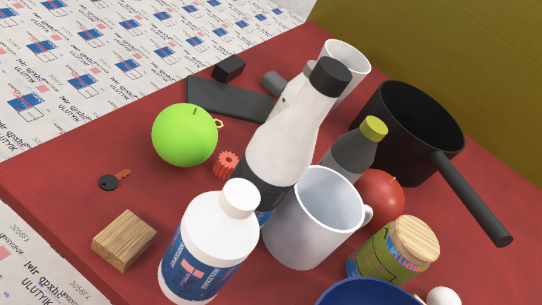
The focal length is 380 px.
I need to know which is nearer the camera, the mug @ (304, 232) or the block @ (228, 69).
mug
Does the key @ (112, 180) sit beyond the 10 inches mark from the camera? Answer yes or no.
Yes.
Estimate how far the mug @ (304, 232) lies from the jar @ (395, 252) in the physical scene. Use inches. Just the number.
3.9
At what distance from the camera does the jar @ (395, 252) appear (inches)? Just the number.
15.9
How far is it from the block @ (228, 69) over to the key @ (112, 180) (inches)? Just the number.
10.7
